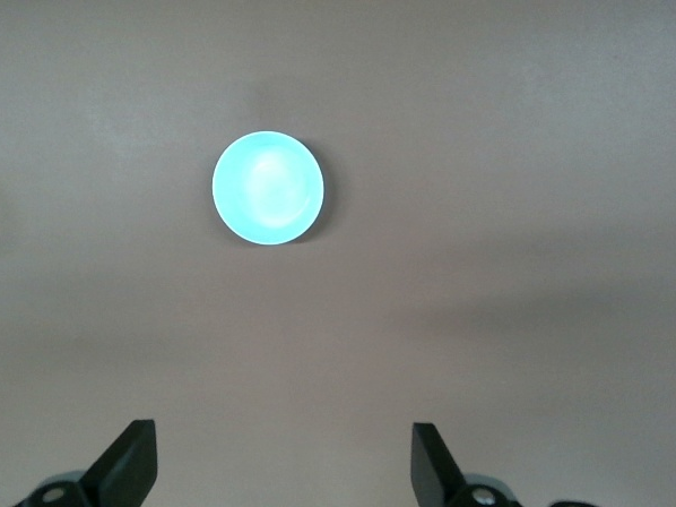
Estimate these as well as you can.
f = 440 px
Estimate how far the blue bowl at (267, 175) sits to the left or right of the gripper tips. 4.3 cm left to line up with the blue bowl at (267, 175).
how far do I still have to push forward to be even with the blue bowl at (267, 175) Estimated 35.9 cm.
